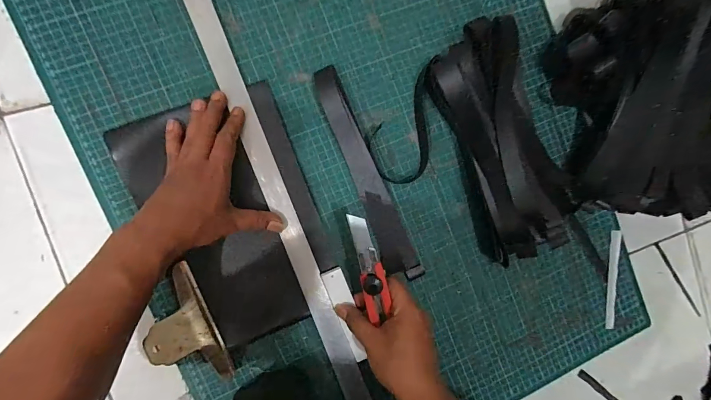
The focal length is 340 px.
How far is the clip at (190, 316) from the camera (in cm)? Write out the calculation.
Opposite edges: (175, 263), (228, 378)
Real span ≈ 13.8 cm
Span in pixels = √((228 − 175)² + (378 − 263)²) = 127 px
Depth = focal length × real span / span in pixels = 340 × 13.8 / 127 = 36.9 cm
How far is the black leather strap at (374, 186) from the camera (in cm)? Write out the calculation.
Opposite edges: (316, 71), (410, 281)
Real span ≈ 28.1 cm
Span in pixels = √((410 − 316)² + (281 − 71)²) = 230 px
Depth = focal length × real span / span in pixels = 340 × 28.1 / 230 = 41.5 cm
